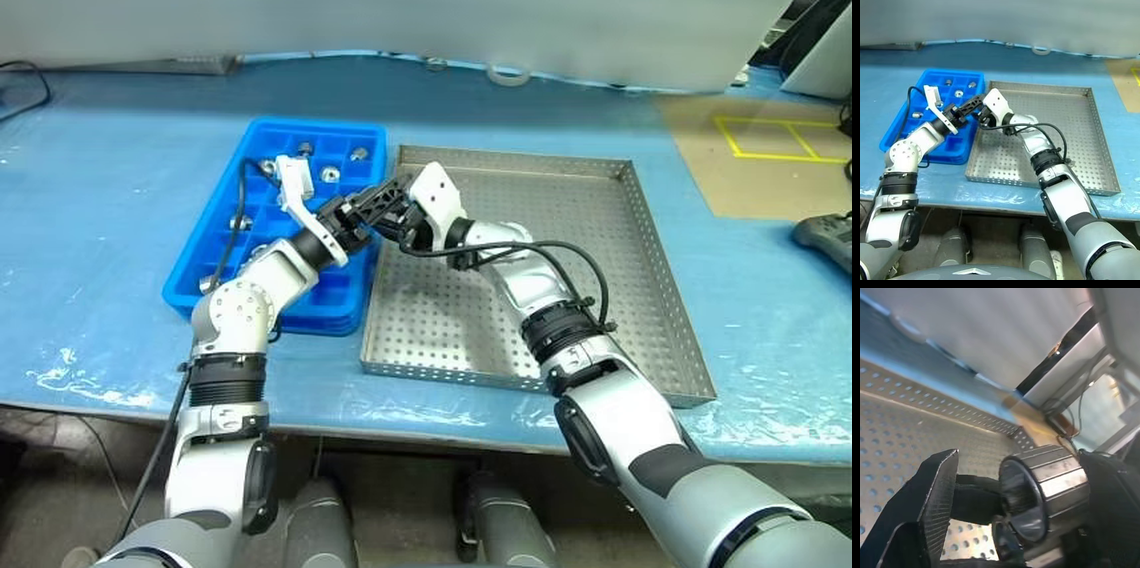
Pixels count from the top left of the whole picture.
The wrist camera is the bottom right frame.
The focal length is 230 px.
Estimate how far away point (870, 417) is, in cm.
24.2
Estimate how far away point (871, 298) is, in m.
0.472
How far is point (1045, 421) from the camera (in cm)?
102.6
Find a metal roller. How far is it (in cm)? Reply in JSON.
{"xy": [1046, 487], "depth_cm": 8.5}
